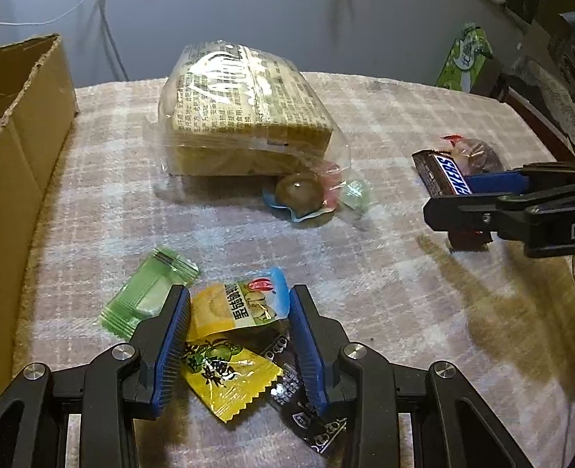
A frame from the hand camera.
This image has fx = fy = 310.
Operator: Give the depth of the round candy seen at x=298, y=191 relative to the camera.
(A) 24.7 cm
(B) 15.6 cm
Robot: B
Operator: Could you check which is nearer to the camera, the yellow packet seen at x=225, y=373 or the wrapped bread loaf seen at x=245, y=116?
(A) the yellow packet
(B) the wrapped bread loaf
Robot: A
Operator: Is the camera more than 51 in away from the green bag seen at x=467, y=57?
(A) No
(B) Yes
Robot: A
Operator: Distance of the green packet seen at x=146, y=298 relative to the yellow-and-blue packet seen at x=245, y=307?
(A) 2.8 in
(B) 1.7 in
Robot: B
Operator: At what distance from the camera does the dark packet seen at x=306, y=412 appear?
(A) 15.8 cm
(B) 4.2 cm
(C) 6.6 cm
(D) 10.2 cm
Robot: D
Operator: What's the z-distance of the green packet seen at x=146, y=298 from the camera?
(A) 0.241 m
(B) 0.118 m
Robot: B
